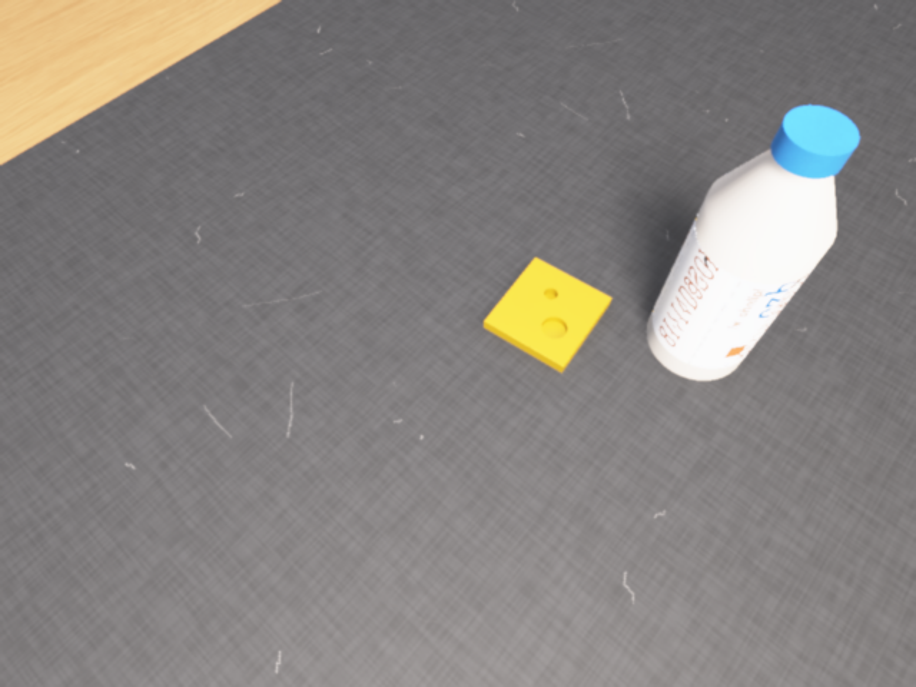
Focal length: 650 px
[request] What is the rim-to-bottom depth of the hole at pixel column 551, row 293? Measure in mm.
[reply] 6
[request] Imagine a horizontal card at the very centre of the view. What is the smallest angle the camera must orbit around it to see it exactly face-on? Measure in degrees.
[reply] 31
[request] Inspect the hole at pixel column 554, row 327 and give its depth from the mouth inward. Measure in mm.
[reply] 5
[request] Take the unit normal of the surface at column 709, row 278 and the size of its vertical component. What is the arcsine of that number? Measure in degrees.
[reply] 0
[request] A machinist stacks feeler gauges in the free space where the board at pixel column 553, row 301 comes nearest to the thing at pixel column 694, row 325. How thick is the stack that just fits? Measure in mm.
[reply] 26
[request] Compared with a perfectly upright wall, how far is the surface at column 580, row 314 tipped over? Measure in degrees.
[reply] 90
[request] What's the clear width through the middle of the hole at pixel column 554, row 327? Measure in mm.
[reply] 16
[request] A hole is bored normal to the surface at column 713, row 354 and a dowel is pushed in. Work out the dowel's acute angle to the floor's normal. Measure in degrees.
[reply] 90
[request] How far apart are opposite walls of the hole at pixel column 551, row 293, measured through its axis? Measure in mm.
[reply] 9
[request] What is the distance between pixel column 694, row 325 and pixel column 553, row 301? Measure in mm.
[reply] 92
